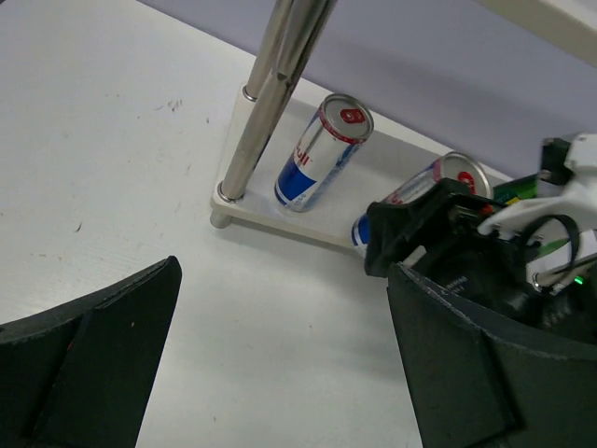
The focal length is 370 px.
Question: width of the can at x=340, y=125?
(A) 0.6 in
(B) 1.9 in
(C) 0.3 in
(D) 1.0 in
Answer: (B)

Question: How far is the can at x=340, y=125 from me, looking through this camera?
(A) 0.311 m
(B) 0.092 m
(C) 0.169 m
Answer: (A)

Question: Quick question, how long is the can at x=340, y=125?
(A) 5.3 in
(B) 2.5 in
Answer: (A)

